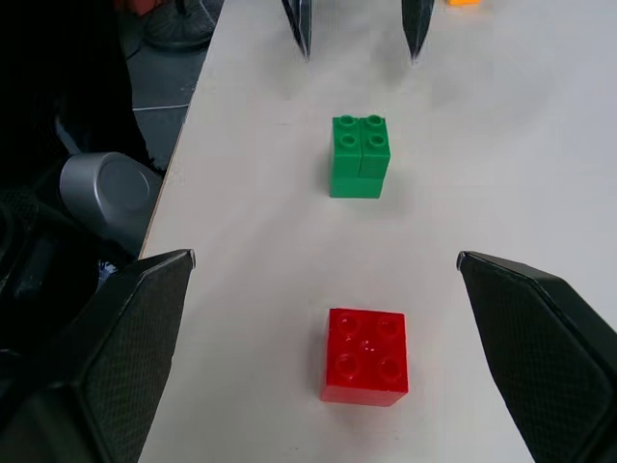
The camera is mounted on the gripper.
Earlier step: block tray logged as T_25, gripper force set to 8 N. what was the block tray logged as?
The block tray was logged as T_25.
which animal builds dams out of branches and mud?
Beavers build dams out of branches and mud.
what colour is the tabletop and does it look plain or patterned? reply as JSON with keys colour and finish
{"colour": "white", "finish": "plain"}
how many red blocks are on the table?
There is one red block on the table.
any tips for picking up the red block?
Centre the jaws over it and close gently on two opposite flat sides.
What's the camera's distance to the red cube near (366,355)? Report lengths in m. Roughly is fine.
0.15 m.
